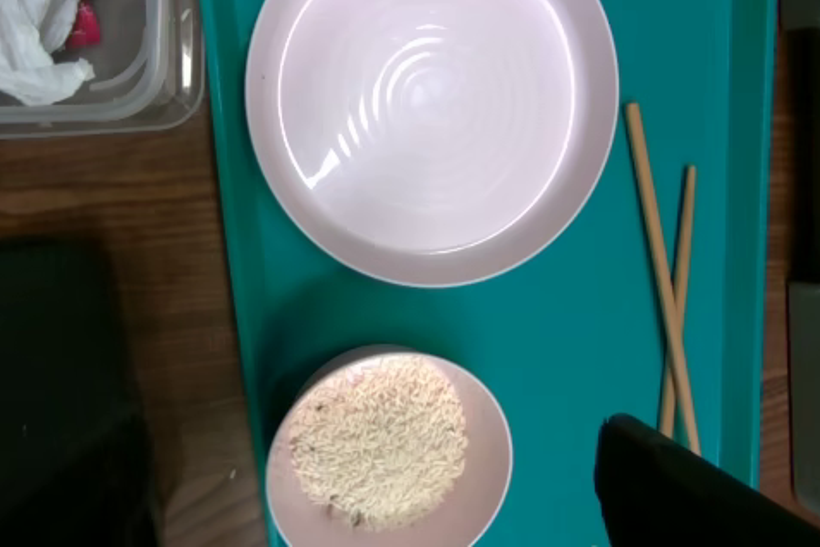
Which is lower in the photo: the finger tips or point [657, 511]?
Point [657, 511].

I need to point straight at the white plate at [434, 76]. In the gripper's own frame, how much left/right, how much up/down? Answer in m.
Right by 0.029 metres, up by 0.022 metres.

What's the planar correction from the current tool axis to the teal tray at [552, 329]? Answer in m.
Right by 0.102 metres, down by 0.117 metres.

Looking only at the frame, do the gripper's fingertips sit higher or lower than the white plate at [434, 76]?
Lower.

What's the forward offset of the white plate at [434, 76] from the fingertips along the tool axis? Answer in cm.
21.9 centimetres.

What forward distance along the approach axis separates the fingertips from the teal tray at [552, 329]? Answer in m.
0.197 metres.

